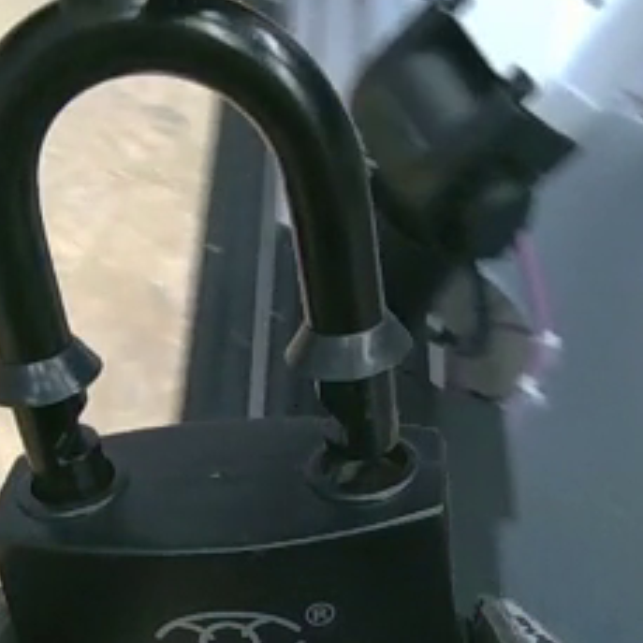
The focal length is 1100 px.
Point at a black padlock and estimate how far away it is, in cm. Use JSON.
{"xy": [231, 588], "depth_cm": 12.0}
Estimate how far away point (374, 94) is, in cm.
44.5
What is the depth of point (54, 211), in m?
0.497
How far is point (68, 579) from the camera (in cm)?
12.3
